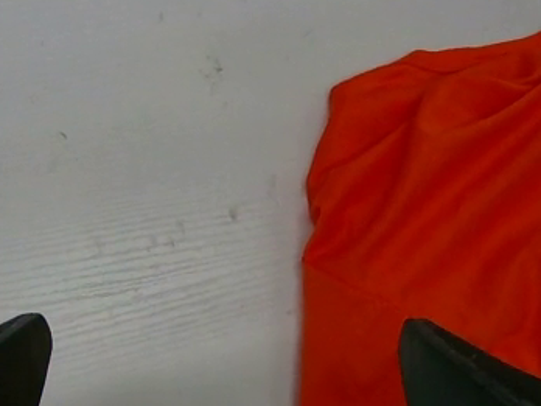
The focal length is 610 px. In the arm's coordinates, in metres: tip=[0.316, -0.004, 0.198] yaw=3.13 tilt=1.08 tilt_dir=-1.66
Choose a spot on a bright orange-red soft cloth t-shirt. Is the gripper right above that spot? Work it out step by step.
Bright orange-red soft cloth t-shirt: at (537, 195)
Where the gripper would land: (184, 354)
Offset right in the picture ≈ 0.185 m
Offset up in the picture ≈ 0.085 m
Picture right, in the arm's axes = (cos(yaw), sin(yaw)) = (cos(3.13), sin(3.13)) = (-1.000, 0.012)
Picture up, in the arm's axes = (-sin(yaw), cos(yaw)) = (-0.012, -1.000)
Move = offset right × picture right + offset up × picture up = 0.185 × (-1.000, 0.012) + 0.085 × (-0.012, -1.000) = (-0.186, -0.083) m
Goal = tip + move = (0.316, -0.004) + (-0.186, -0.083) = (0.130, -0.087) m
Length of the move = √((-0.186)² + (-0.083)²) = 0.204 m
Lined up (within 0.02 m)? 0.204 ≥ 0.02, so no
